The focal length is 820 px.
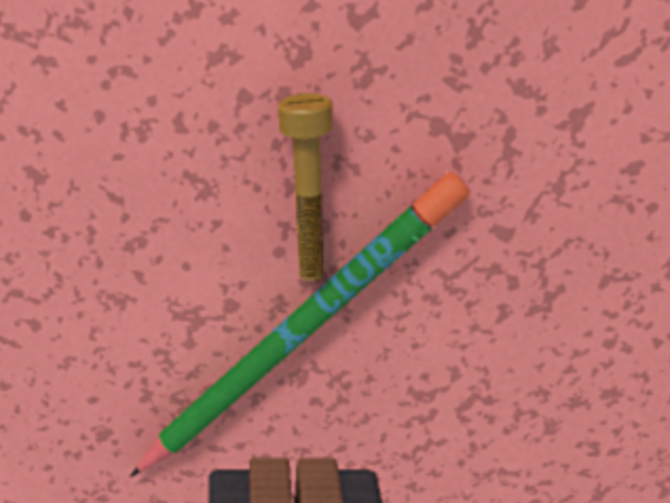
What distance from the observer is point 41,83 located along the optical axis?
16.9cm

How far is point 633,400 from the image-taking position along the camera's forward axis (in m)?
0.236

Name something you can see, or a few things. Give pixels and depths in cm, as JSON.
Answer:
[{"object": "bolt", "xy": [307, 157], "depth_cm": 17.7}, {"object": "pen", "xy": [311, 315], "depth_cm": 19.9}]

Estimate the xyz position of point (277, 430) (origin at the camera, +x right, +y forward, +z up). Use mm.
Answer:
(-16, 224, -50)

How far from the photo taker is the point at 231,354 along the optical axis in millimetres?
210

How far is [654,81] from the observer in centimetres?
19.1

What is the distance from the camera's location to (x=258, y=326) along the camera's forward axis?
0.207 metres

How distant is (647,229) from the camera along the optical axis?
20.9cm

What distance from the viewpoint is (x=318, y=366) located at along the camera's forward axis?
21.6cm

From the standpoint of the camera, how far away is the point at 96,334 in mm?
201

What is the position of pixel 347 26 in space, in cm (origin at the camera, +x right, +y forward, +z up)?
(0.2, 17.4, 4.5)
